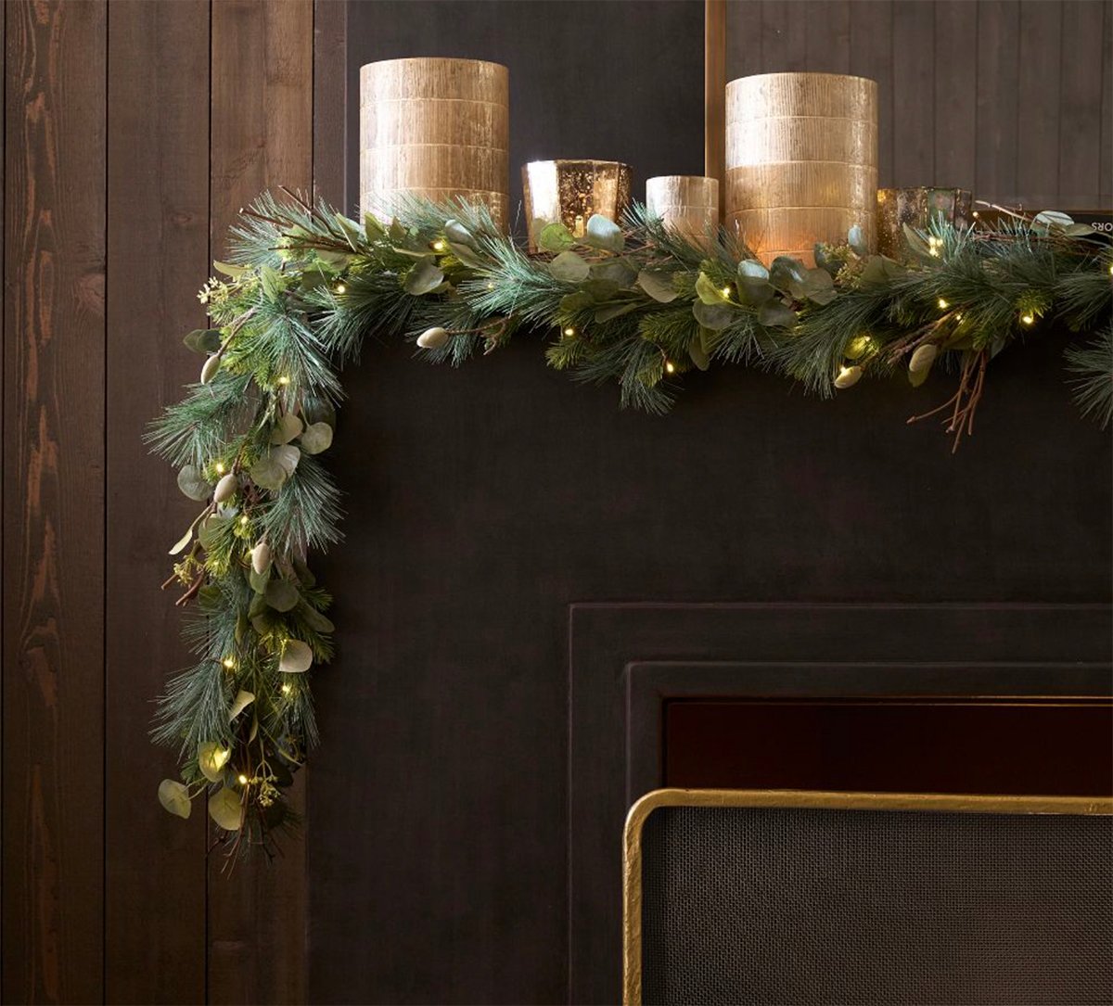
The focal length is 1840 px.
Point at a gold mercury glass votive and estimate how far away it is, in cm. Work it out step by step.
Position in the image: (800, 160)
Opposite edges: (794, 256), (809, 73)
Apparent size = sqrt((809 - 794)**2 + (256 - 73)**2) = 184 px
Actual size ~ 18.5 cm
Depth = focal length * actual size / apparent size = 1840 * 18.5 / 184 = 185.0 cm
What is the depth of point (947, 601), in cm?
182.3
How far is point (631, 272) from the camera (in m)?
1.758
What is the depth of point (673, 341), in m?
1.782
